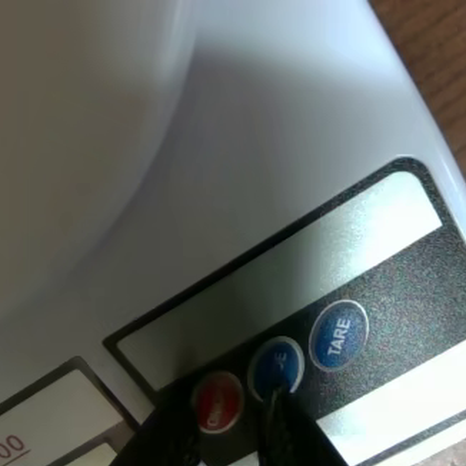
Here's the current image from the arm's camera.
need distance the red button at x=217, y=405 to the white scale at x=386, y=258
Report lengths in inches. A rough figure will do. Straight-line distance, the red button to the white scale: 2 inches.
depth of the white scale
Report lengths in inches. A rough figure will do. The depth at the white scale is 3 inches.
